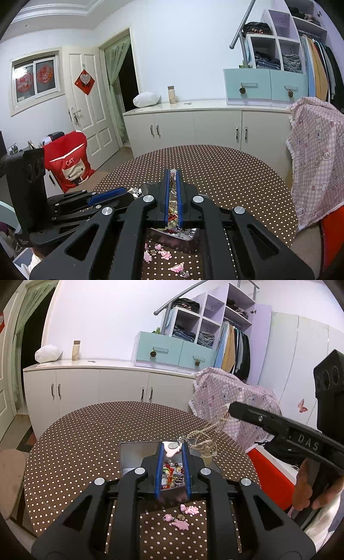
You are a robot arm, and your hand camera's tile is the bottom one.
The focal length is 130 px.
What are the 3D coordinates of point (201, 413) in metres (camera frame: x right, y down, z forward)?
(0.246, -0.002, 1.151)

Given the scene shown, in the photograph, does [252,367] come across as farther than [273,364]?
Yes

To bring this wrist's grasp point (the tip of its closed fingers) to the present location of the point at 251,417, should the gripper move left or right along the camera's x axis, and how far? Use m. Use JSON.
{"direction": "right", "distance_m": 0.077}

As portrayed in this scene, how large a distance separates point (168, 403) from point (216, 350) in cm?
70.4

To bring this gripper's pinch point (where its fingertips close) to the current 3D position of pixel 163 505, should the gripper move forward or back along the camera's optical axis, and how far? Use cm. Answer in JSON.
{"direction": "forward", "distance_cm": 2.6}

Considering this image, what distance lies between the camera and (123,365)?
89.9 centimetres

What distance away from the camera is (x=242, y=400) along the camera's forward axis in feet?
2.508

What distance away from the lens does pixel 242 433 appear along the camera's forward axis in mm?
913

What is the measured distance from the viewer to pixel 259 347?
1.136m

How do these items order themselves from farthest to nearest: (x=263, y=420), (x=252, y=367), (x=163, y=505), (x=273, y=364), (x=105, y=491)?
(x=252, y=367)
(x=273, y=364)
(x=163, y=505)
(x=263, y=420)
(x=105, y=491)

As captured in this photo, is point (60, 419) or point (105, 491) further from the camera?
point (60, 419)

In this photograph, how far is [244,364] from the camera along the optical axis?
1219mm

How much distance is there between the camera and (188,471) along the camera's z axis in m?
0.080

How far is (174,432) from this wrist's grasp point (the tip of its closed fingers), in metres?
0.240

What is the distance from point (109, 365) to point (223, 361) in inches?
39.34

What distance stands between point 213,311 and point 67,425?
62.50 inches

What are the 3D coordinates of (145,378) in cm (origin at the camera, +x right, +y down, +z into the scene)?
(-20.4, -25.5, 95.1)

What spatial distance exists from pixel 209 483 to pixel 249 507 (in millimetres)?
28

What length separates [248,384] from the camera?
133.2 centimetres

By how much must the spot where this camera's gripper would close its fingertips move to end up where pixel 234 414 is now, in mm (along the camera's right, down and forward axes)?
(66, -34, 1)

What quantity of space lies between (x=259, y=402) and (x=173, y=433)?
0.840 metres

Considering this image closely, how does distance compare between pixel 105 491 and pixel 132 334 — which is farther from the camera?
pixel 132 334

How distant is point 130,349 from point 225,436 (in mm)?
1221

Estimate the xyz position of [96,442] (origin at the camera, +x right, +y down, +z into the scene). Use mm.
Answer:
(-169, 66, 256)

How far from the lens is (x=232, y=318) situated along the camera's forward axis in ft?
3.822

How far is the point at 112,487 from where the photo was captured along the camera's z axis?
6.4 cm

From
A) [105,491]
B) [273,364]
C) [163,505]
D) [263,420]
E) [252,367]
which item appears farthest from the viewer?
[252,367]
